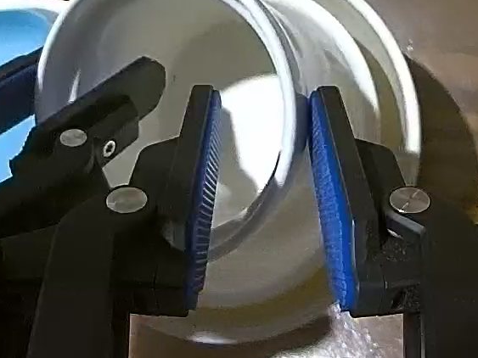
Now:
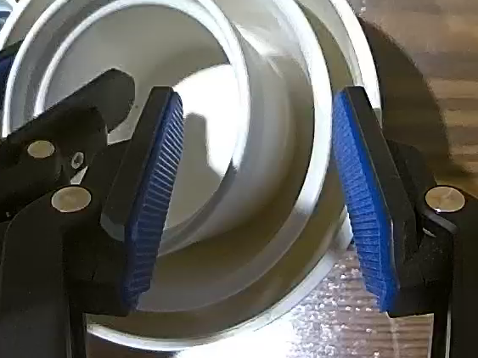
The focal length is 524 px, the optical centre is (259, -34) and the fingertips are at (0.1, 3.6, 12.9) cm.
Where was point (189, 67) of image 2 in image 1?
[237, 74]
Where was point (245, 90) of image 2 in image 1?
[290, 102]
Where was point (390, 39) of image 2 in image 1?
[432, 76]
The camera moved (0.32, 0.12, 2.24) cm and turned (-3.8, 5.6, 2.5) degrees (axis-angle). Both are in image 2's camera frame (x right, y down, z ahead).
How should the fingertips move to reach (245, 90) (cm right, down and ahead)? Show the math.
Match in image 1: (290, 102)
Lens distortion: too large to triangulate
Estimated depth ≈ 12.9 cm
Right of the camera = (x - centre x) × depth / focal length = (245 - 259) × 12.9 / 524 = -0.3 cm
Down from the camera = (y - centre y) × depth / focal length = (90 - (-34)) × 12.9 / 524 = 3.1 cm
From the fingertips = (right, down, depth) - fingertips = (-0.3, 3.1, 12.9) - (0.1, 3.6, 12.9) = (-0.4, -0.5, 0.0) cm
Would the fingertips close on that exact spot? yes
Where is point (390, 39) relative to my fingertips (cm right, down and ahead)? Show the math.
Match in image 1: (432, 76)
Lens distortion: too large to triangulate
Estimated depth ≈ 19.8 cm
Right of the camera ≈ 5.1 cm
Down from the camera ≈ 2.8 cm
From the fingertips = (right, down, depth) - fingertips = (5.1, 2.8, 19.8) - (0.1, 3.6, 12.9) = (5.0, -0.8, 6.9) cm
Would the fingertips close on that exact spot? no
